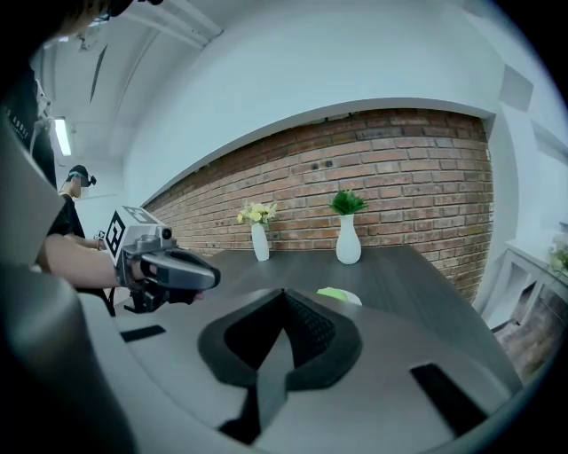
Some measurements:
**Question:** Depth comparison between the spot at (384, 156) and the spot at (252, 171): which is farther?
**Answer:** the spot at (252, 171)

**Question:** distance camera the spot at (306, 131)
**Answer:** 0.631 m

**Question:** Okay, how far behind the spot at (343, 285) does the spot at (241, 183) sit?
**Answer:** 0.446 m

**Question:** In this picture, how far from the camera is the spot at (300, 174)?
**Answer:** 0.694 m

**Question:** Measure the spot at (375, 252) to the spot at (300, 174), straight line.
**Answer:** 0.550 m

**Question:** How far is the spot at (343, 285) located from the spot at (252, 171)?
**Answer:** 0.770 m

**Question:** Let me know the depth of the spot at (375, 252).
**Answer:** 0.560 m

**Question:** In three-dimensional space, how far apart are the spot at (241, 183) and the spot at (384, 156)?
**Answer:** 0.835 m

